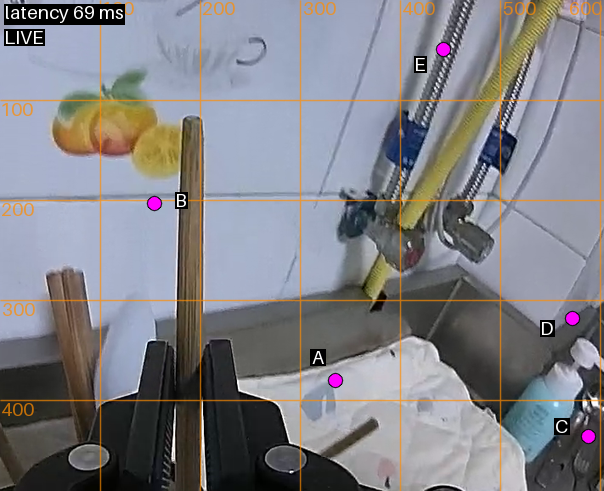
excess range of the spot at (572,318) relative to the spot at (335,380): 16.3 cm
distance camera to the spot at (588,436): 66.2 cm
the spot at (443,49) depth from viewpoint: 38.4 cm
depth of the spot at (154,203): 33.7 cm
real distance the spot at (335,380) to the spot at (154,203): 28.7 cm
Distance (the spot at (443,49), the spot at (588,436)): 60.6 cm
